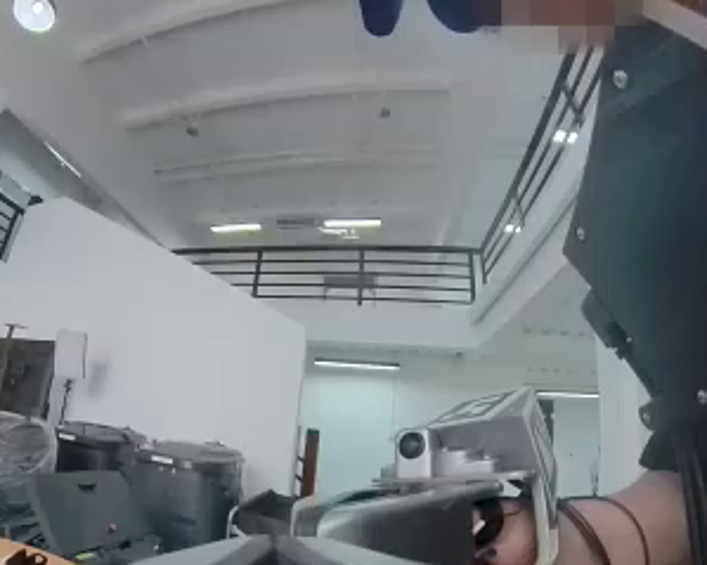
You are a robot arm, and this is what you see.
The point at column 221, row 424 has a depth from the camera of 2.62 metres.
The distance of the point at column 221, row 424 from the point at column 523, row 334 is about 4.03 metres.
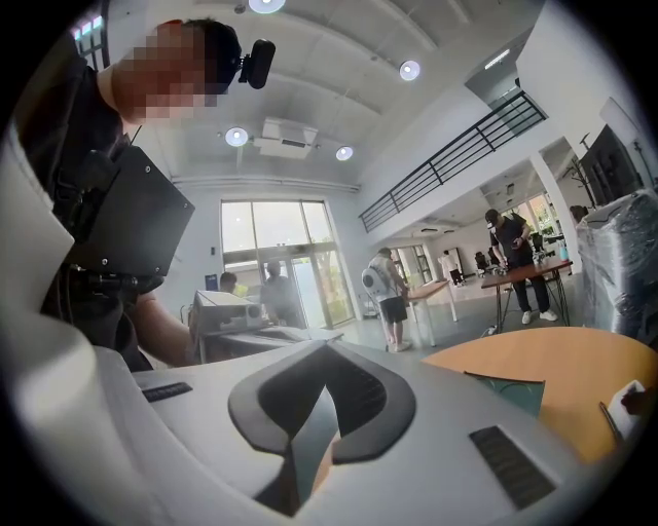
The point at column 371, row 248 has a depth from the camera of 6.45 metres.
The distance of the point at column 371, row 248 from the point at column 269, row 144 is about 5.32 metres.
